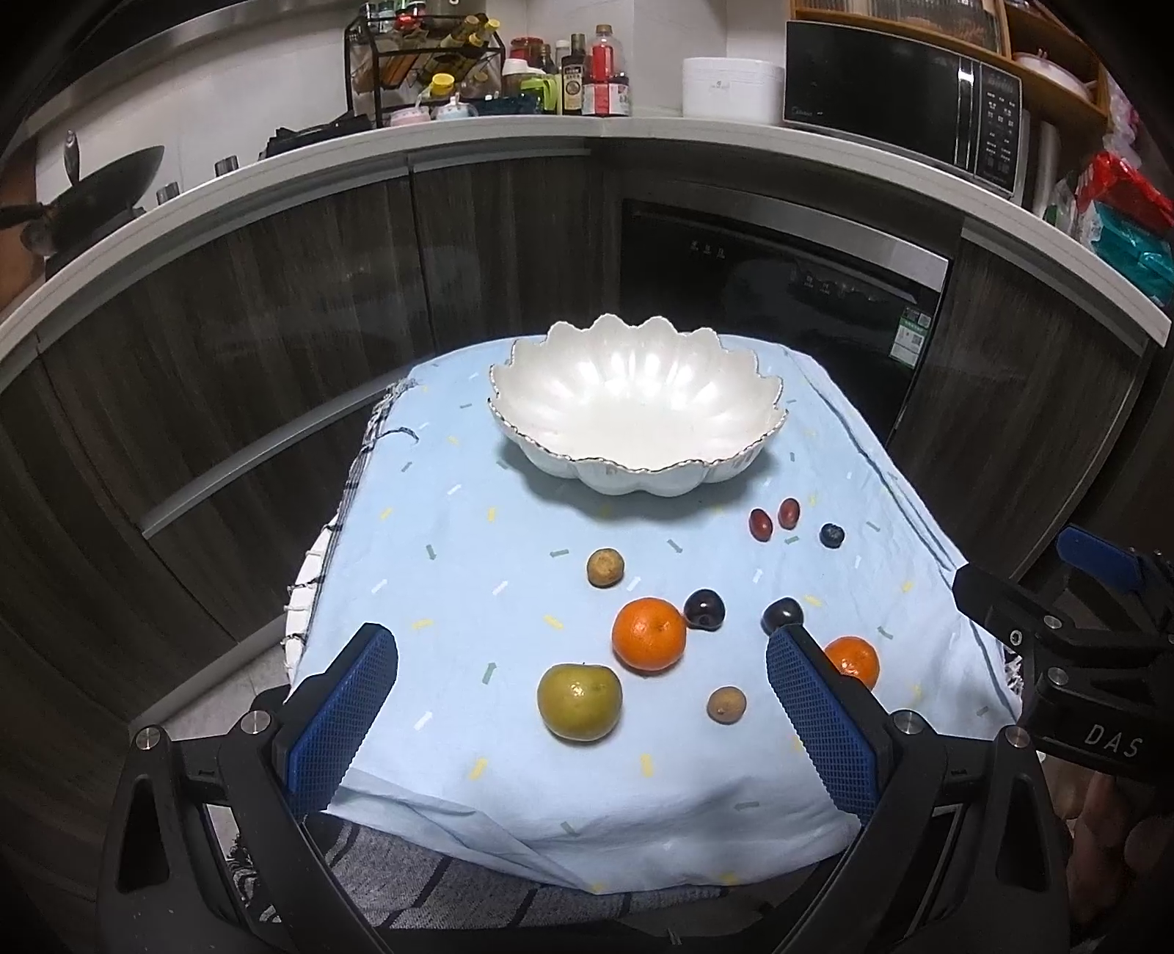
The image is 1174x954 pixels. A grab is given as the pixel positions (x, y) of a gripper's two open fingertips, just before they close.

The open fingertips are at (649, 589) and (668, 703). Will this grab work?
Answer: Yes

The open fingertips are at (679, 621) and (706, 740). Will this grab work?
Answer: No

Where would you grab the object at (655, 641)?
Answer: [[597, 633], [699, 653]]

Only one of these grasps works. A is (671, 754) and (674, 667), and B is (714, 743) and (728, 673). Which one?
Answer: B

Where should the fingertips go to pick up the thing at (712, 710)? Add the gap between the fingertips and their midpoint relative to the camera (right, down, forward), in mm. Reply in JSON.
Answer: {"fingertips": [[697, 687], [752, 727]], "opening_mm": 44, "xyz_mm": [89, 126, 249]}

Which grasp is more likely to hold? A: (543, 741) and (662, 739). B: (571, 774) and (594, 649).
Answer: B

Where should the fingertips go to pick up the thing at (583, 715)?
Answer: [[522, 710], [638, 709]]

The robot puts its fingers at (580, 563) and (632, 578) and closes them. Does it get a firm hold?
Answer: Yes

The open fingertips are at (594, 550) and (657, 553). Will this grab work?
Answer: No

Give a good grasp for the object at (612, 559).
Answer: [[573, 569], [638, 572]]

